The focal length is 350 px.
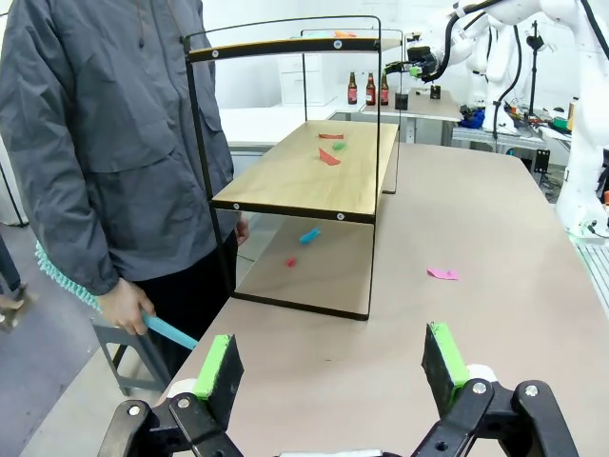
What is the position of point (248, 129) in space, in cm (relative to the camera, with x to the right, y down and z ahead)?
(-24.2, -42.1, 133.3)

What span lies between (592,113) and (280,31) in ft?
7.444

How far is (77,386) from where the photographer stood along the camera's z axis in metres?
1.205

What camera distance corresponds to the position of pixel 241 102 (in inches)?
95.92

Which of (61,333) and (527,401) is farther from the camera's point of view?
(61,333)

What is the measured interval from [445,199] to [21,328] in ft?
7.002

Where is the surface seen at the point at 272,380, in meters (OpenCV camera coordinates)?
(-0.042, 0.167, 0.374)

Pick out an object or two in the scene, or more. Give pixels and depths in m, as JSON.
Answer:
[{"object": "teal brush", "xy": [164, 329], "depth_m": 0.669}, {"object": "shelf", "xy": [295, 181], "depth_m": 0.443}]

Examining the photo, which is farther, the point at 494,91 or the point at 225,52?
the point at 494,91

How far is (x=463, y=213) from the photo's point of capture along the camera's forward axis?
67.5 cm

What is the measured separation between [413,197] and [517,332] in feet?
1.353

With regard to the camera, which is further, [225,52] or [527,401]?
[225,52]

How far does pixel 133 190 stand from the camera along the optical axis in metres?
0.527

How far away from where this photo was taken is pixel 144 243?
57.3cm

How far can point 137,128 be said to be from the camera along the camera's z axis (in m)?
0.484

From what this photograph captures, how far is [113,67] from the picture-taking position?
0.427 metres

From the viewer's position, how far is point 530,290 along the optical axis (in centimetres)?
46.3

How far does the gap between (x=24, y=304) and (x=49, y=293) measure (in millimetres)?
202
